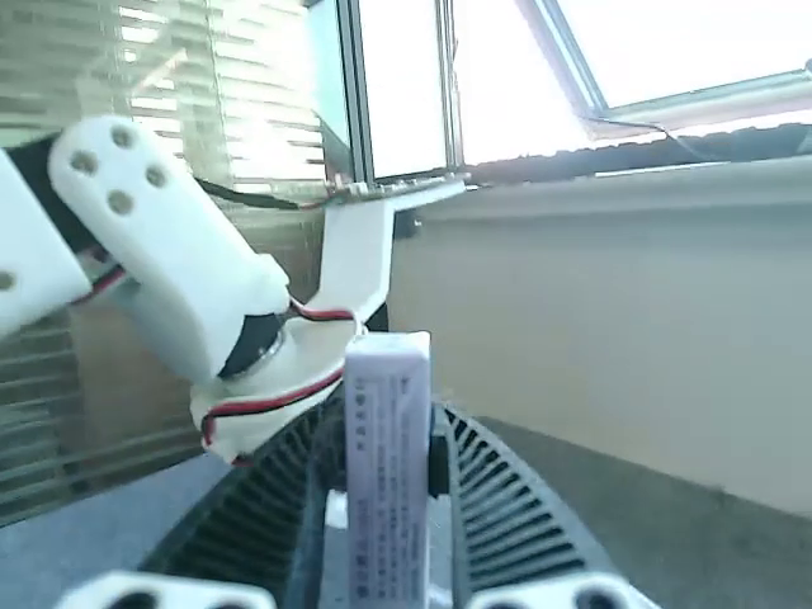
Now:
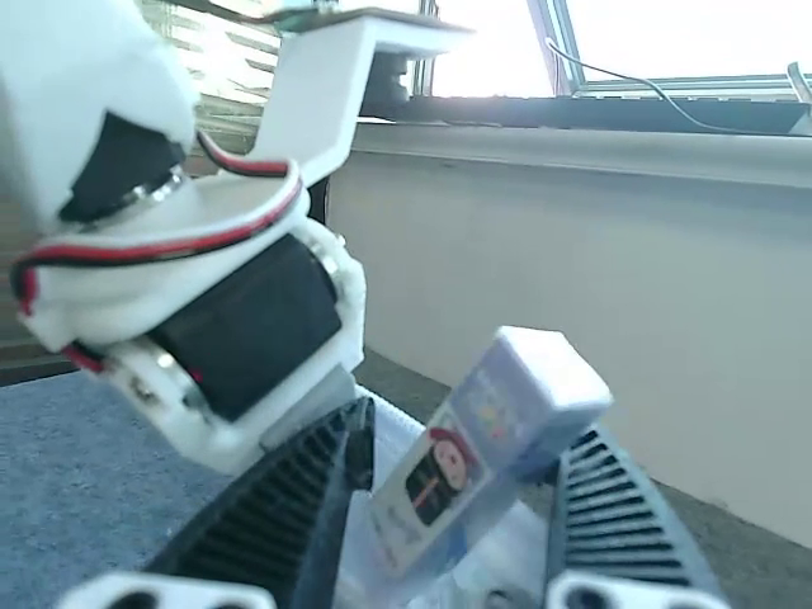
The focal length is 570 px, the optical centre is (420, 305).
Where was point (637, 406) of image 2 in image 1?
[731, 460]
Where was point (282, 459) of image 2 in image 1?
on the gripper
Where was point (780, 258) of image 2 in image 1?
out of view
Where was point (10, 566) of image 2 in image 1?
out of view
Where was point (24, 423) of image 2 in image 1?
hidden
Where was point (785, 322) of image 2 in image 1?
out of view
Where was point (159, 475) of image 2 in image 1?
hidden
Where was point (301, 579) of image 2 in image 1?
on the gripper
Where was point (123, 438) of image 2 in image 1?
hidden
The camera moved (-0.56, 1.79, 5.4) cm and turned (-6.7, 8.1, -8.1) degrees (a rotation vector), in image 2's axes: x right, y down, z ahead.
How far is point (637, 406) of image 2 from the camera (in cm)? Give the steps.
Match in image 1: (731, 460)
Lens distortion: small
With the camera's turn undone = (731, 460) rotated by (6.7, -8.1, 8.1) degrees = (609, 416)
Shift in x = 609 - 637 = -28 px
Pixels from centre = 609 - 420 = 189 px
Depth = (focal length * move right - pixels from centre * move ahead) / shift = (570 * (-0.56) - 189 * 5.4) / (-28) = (-319.2 - 1020.6) / (-28) = -1339.8 / (-28) = 47.9 cm
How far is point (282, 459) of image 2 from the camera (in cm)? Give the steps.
Match in image 1: it moves with the camera, so can't triangulate
Depth: about 9.8 cm
